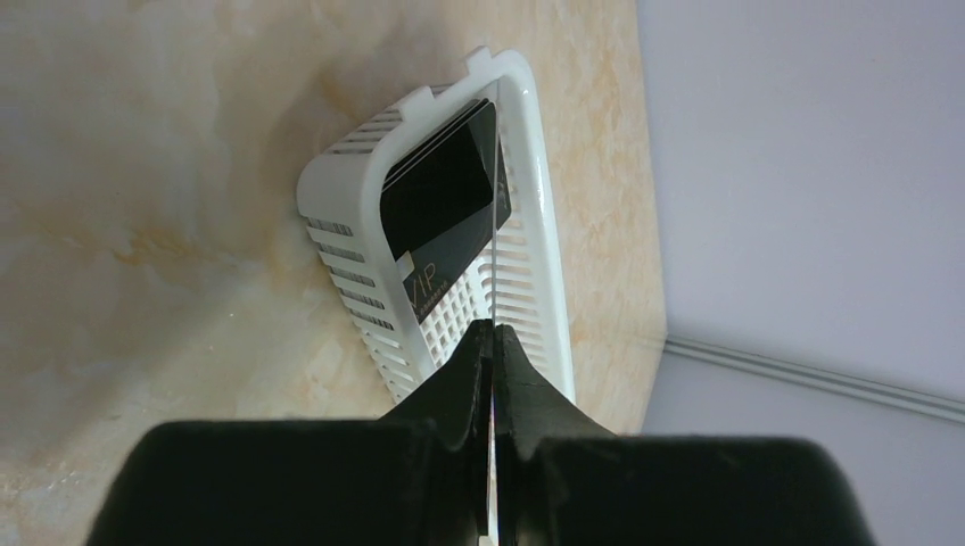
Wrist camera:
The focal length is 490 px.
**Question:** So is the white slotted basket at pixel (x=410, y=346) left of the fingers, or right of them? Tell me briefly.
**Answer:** The white slotted basket? left.

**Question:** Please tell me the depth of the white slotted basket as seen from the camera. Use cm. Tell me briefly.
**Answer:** Around 16 centimeters.

